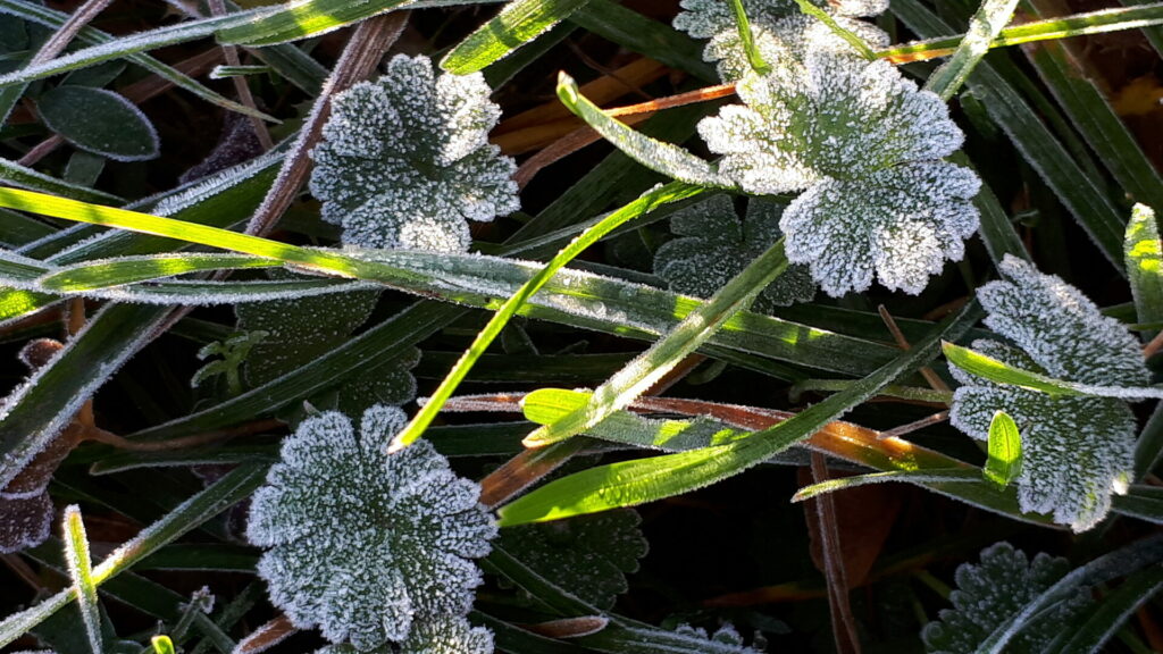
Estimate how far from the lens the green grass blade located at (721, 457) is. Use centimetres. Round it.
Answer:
15
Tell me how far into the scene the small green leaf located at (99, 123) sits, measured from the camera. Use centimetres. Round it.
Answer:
19
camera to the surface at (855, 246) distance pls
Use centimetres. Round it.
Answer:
15
